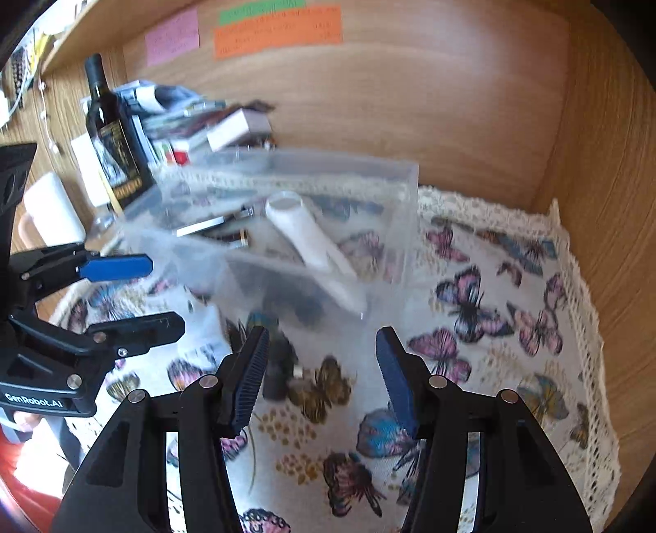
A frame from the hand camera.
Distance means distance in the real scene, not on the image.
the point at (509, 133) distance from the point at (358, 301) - 12.3in.
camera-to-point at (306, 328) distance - 7.3in.
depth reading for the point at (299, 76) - 11.0in.
